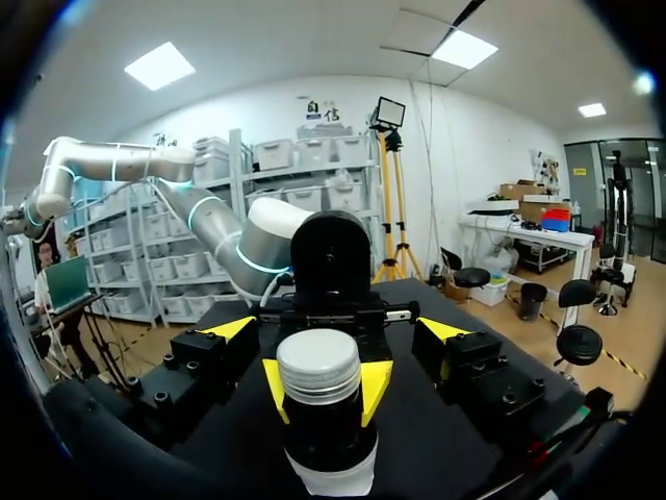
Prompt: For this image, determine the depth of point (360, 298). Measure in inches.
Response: 7.3

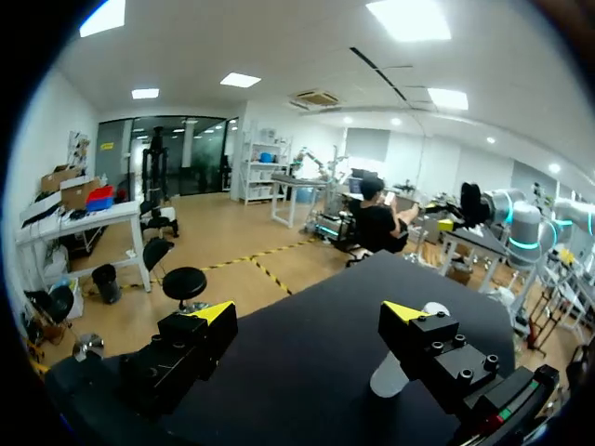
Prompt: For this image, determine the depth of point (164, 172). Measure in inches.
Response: 90.4

